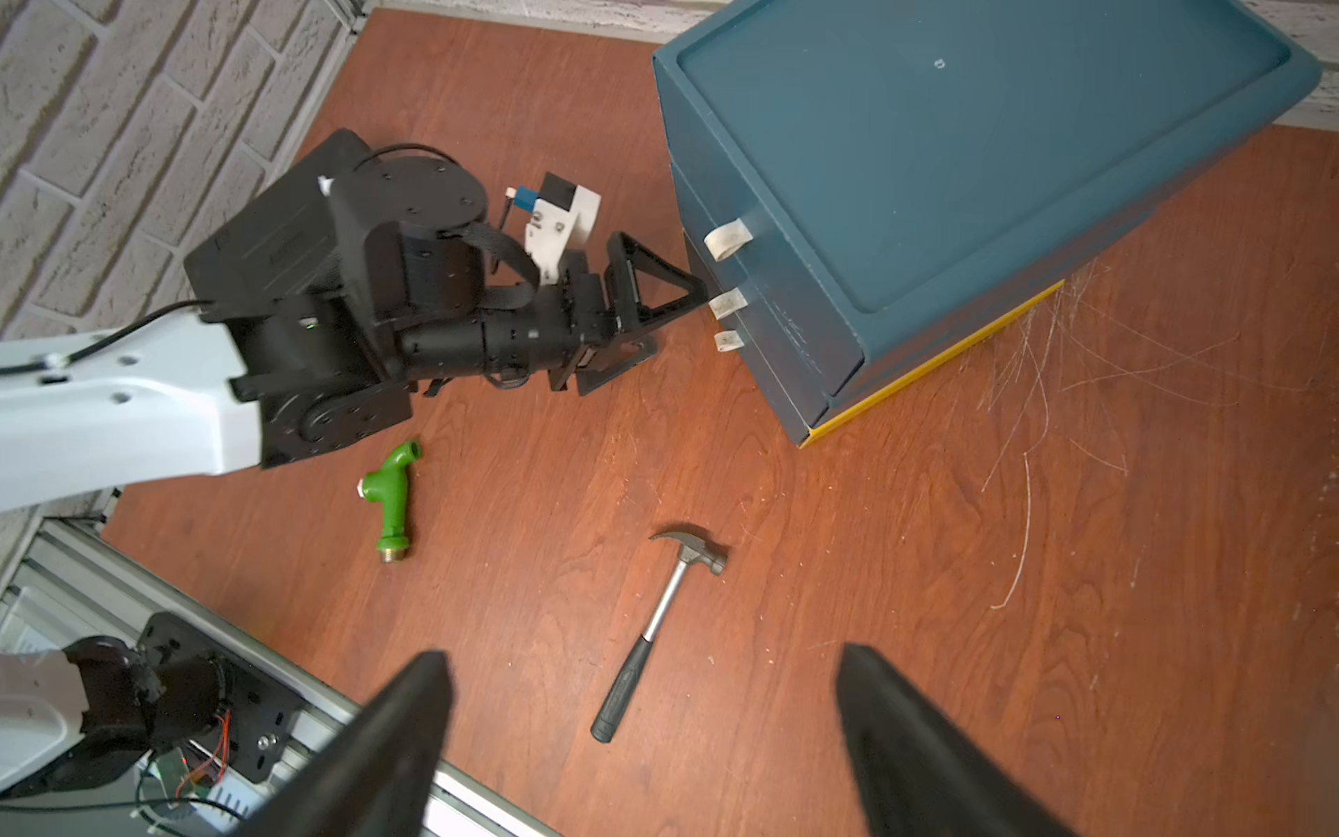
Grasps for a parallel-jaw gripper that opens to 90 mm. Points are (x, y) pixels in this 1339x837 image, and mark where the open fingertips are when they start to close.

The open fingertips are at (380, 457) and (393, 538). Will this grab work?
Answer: No

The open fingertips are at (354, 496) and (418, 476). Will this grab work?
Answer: Yes

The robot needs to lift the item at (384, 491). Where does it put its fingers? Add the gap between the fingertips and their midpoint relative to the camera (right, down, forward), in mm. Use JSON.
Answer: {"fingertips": [[372, 515], [425, 514]], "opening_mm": 57, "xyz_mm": [-236, 92, 448]}

